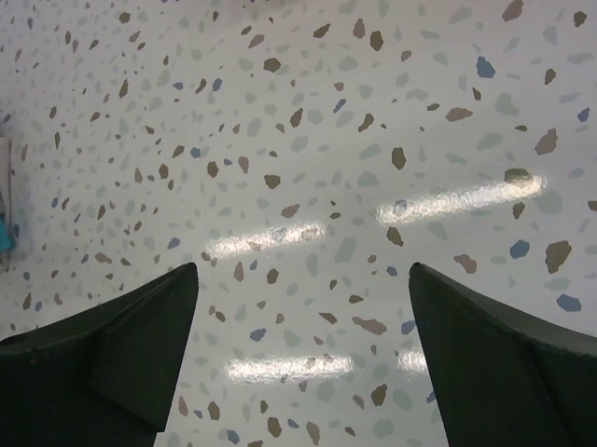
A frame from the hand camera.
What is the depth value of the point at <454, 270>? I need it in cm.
About 30.3 cm

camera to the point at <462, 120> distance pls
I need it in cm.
About 31.1 cm

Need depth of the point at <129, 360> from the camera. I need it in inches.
About 3.6 in

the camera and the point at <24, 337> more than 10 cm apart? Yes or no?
No

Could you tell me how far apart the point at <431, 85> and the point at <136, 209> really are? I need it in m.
About 0.355 m

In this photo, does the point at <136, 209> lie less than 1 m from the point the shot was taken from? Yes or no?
Yes

